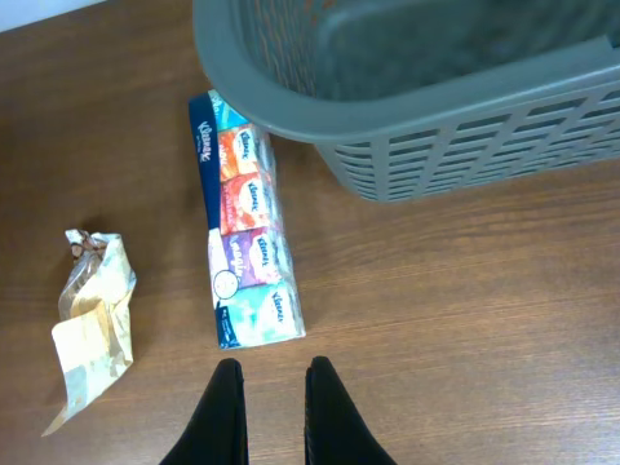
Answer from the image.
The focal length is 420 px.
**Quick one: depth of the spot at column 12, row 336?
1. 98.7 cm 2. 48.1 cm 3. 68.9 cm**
2

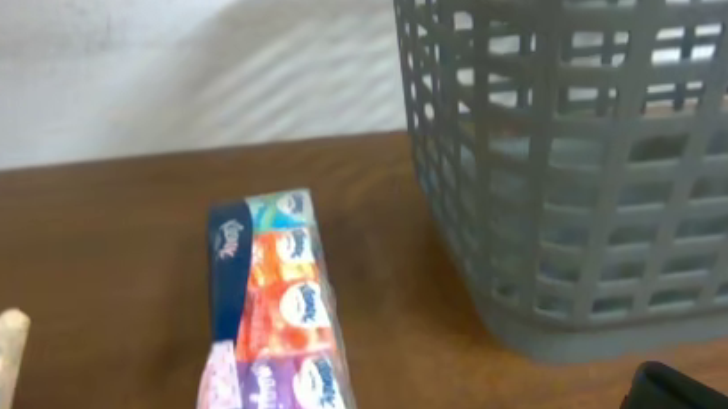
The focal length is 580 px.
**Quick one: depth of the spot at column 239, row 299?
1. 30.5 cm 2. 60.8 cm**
1

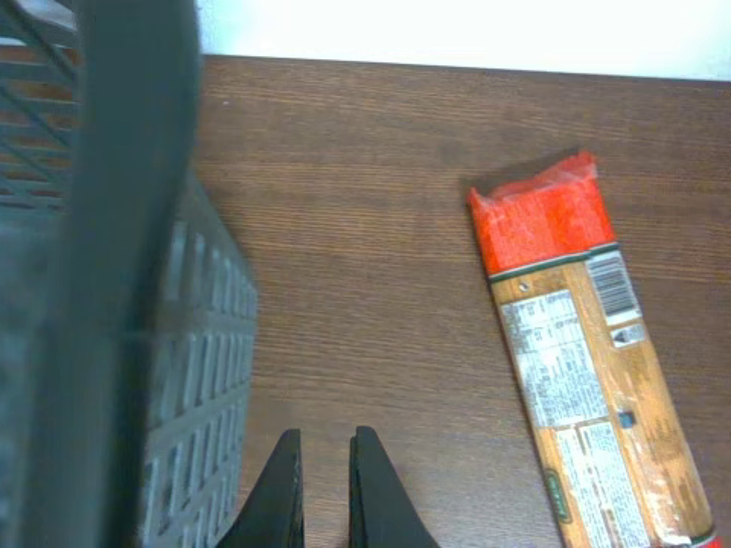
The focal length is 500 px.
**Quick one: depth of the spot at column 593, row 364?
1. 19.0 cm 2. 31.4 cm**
2

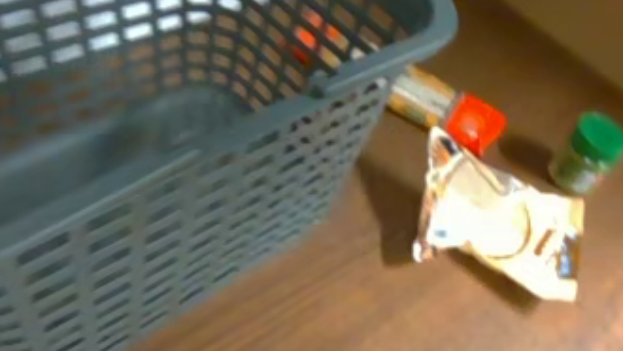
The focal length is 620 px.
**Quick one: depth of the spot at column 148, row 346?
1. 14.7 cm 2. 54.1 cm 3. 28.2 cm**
2

